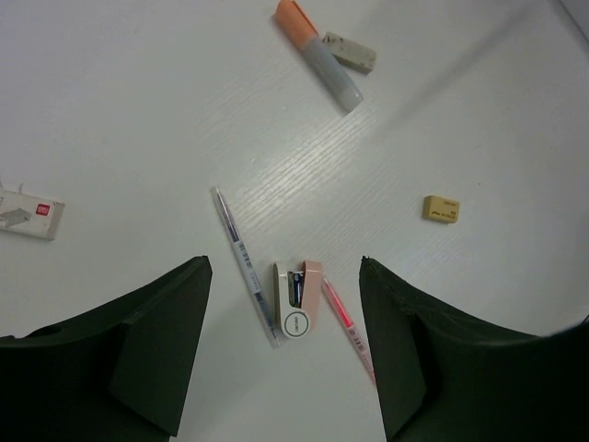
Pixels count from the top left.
end effector lateral offset to the purple-grey pen @ 242,262	Left by 4 cm.
TCP lateral offset to the tan eraser @ 441,207	Right by 15 cm.
jaw tips to the red label forward along the gripper's pointing direction	10 cm.
lateral correction for the orange-capped marker	Right.
forward distance from the jaw tips along the gripper's axis to the orange-red pen @ 347,327	6 cm.
the orange-red pen @ 347,327 horizontal offset from tool tip	Right by 5 cm.
fingertip plane to the grey-white eraser @ 351,52	27 cm.
the red label left-right relation to gripper	Left.
